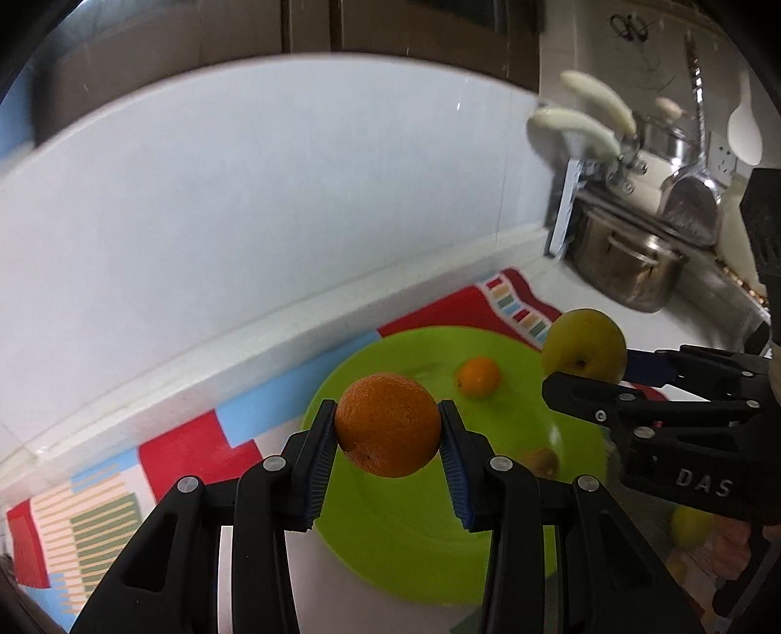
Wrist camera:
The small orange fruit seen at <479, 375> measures 4 centimetres across.
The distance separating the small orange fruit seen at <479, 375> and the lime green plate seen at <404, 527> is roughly 12 centimetres.
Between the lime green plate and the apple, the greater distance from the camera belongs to the lime green plate.
